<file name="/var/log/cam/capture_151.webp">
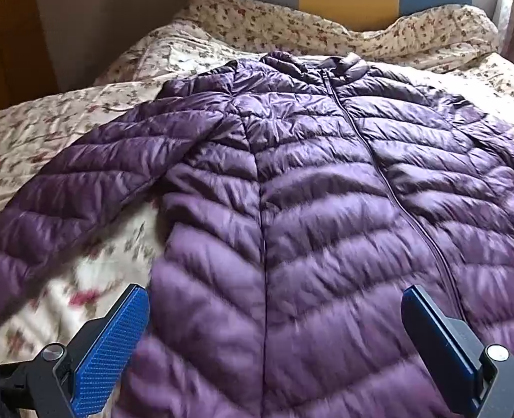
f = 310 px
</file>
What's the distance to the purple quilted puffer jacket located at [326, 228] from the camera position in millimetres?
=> 241
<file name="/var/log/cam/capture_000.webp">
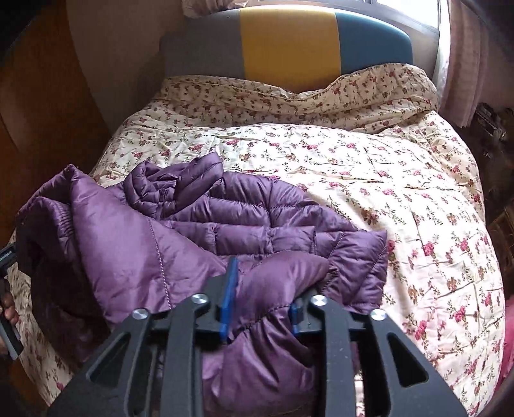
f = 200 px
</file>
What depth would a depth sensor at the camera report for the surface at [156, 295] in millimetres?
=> 115
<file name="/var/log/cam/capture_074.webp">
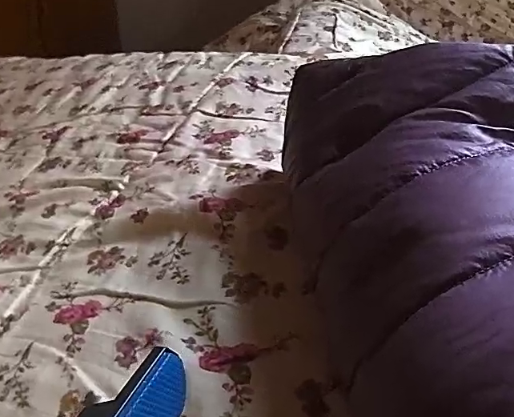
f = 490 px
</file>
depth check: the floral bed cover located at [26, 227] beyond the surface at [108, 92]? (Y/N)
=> N
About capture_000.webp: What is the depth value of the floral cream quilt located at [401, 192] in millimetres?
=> 271
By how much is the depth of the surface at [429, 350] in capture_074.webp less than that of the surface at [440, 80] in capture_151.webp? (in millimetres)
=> 545
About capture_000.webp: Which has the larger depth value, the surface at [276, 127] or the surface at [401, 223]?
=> surface at [276, 127]
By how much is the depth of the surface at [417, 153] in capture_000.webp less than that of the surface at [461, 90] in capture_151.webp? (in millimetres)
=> 244
